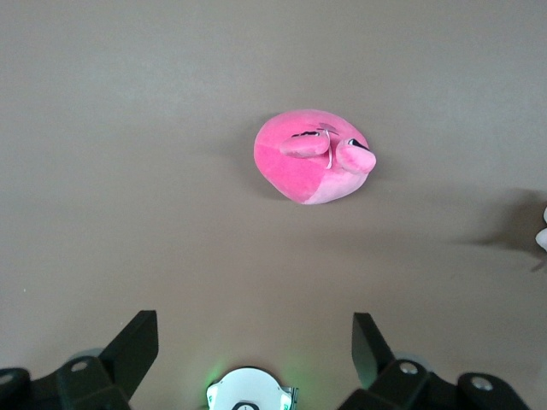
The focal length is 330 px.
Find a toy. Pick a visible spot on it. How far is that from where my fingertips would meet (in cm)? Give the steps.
Where the fingertips would meet: pixel (255, 333), depth ≈ 16.4 cm
Toy: pixel (312, 154), depth ≈ 42.4 cm
Forward = object depth − fingertip depth = 42.4 − 16.4 = 26.0 cm
Right of the fingertips ≈ 5.7 cm
Down from the fingertips ≈ -13.2 cm
Straight-line distance = √(forward² + right² + down²) = √(26.0² + 5.7² + (-13.2)²) = 29.7 cm
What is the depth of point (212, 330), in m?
0.690
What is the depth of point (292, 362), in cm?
69.9
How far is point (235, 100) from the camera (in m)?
0.582
